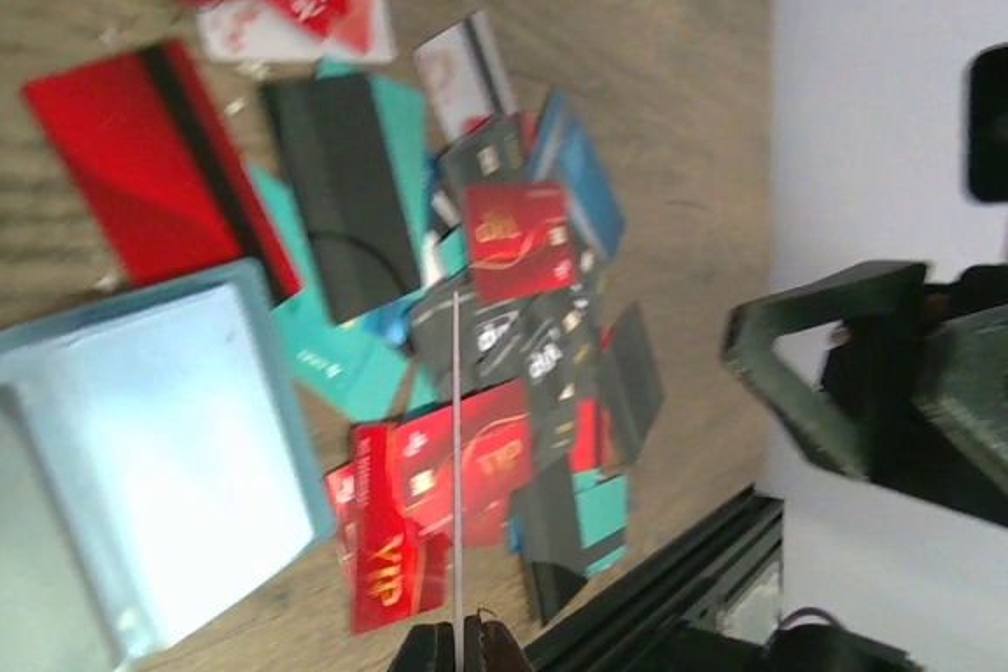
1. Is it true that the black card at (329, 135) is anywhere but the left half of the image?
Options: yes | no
no
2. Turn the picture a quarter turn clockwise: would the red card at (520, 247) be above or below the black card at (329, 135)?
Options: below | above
below
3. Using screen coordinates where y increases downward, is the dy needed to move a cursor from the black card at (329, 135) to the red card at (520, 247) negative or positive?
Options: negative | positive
positive
